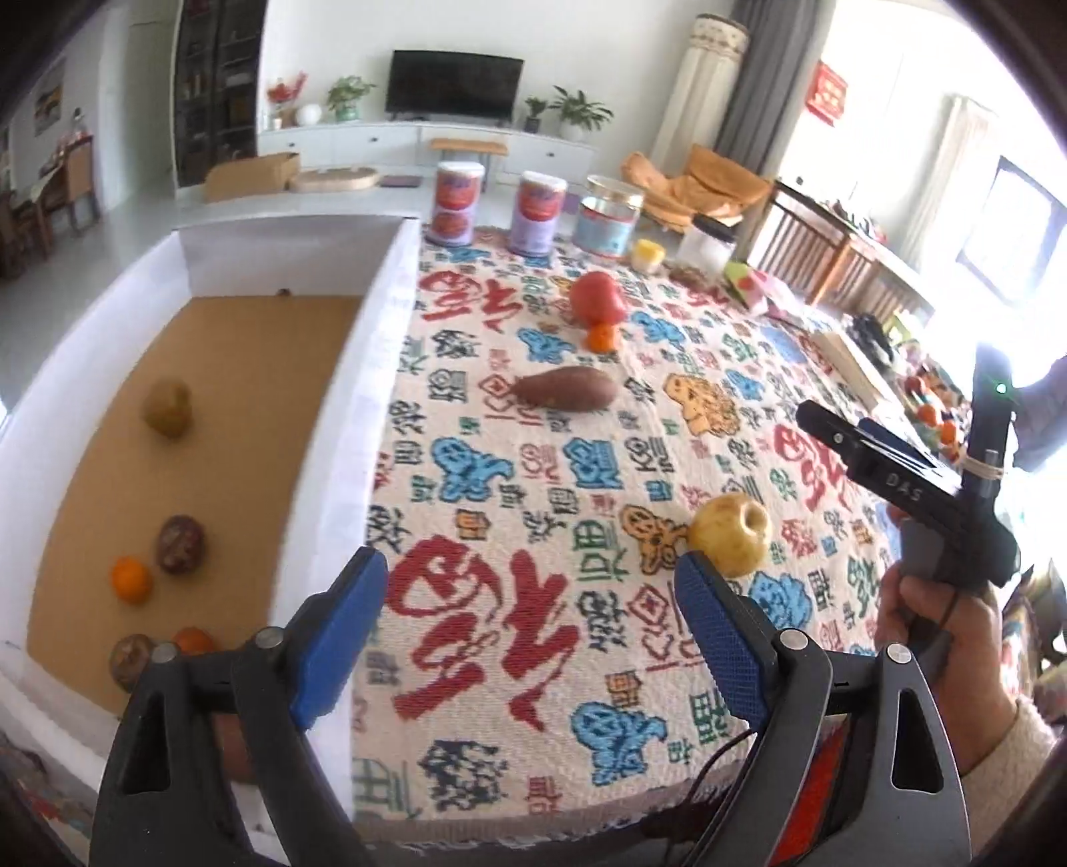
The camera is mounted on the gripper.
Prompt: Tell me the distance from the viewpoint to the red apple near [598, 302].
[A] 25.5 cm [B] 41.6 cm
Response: B

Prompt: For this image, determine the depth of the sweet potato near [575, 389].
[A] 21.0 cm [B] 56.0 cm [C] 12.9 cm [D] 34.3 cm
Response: D

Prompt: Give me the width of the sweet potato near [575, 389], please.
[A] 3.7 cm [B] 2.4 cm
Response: A

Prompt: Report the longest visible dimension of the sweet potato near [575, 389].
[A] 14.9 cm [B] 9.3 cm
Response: B

